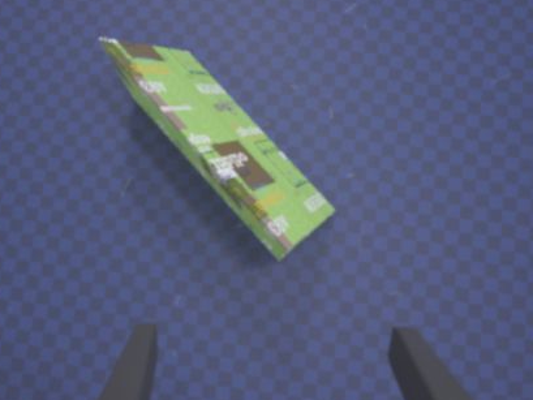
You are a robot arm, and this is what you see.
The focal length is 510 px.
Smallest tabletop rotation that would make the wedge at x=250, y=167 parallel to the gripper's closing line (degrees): 48 deg
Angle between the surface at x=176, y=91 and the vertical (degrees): 31 deg
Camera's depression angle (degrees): 79 deg
